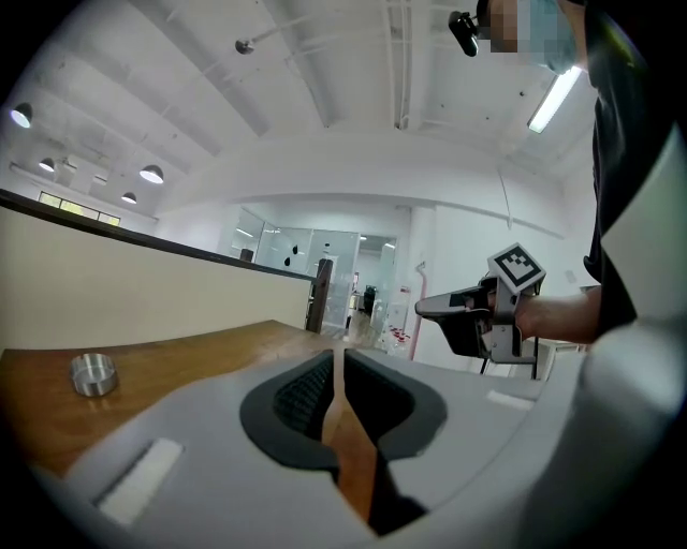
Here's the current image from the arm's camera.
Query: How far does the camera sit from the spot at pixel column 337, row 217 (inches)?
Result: 158.0 inches
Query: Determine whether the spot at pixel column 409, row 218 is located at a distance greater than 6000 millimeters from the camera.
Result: No
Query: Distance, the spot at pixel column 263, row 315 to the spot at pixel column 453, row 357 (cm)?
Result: 194.8 centimeters
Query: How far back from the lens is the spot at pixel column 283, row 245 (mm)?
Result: 4358 millimeters
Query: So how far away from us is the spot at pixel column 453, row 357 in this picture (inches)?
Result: 58.4 inches
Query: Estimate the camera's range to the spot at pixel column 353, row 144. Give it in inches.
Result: 80.3 inches
